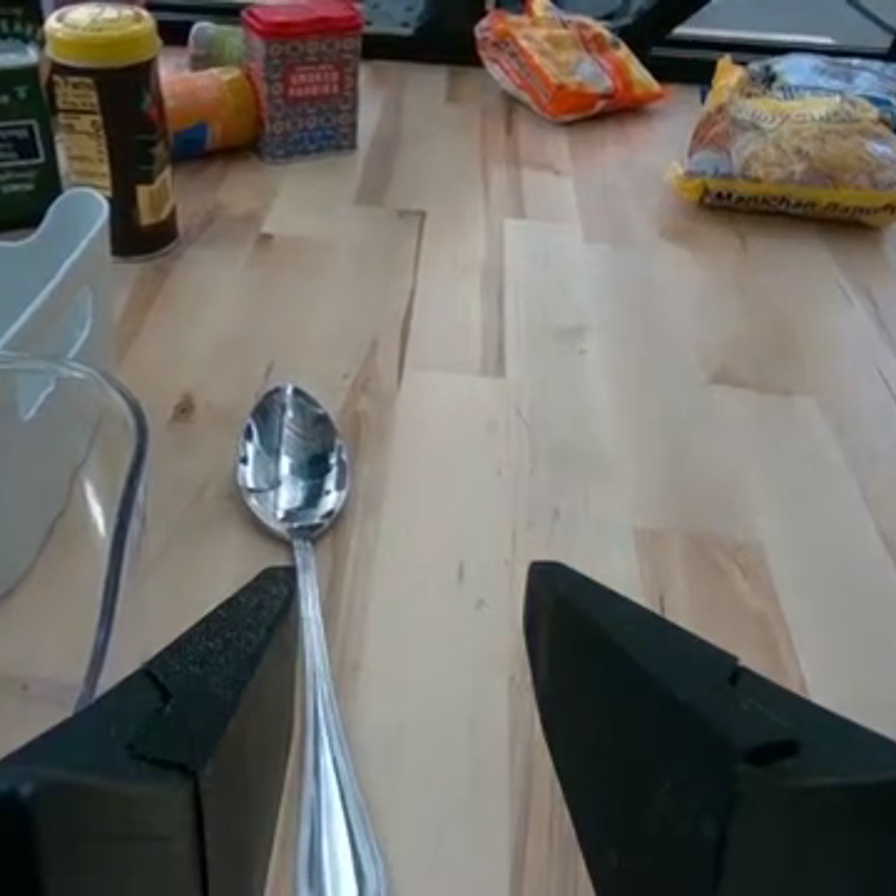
What advance is still needed to bring the fingertips level with the spoon at pixel 292,474 in cm?
=> 16 cm.
does the tool need to go right to center on the spoon at pixel 292,474
=> No.
